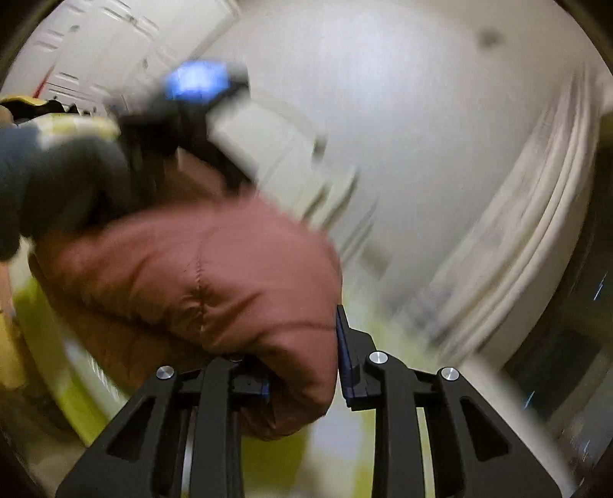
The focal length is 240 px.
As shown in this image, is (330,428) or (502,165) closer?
(330,428)

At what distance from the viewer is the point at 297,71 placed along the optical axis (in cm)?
132.6

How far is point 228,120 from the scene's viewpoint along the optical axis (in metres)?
1.426

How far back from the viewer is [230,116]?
1418 mm

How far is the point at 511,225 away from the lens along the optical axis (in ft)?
2.375

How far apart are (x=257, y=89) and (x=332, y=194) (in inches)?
39.38

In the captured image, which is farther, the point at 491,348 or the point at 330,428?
the point at 491,348

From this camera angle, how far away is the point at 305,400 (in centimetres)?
8.2

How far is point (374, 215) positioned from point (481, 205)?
69.6 centimetres

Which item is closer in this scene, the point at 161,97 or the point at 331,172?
the point at 161,97

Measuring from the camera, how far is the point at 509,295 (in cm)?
52.7

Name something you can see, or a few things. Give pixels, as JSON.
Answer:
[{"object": "dark sleeve", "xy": [50, 184]}, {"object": "pink quilted jacket", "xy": [215, 276]}]

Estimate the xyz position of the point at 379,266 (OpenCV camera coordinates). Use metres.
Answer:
(0.409, 0.073, 1.328)

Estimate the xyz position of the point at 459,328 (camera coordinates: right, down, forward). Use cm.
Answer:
(50.5, 24.9, 65.1)

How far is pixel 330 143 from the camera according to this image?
132.9 centimetres

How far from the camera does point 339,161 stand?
132.8cm

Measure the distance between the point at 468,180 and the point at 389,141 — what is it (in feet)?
1.776

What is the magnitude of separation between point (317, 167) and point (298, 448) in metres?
1.387
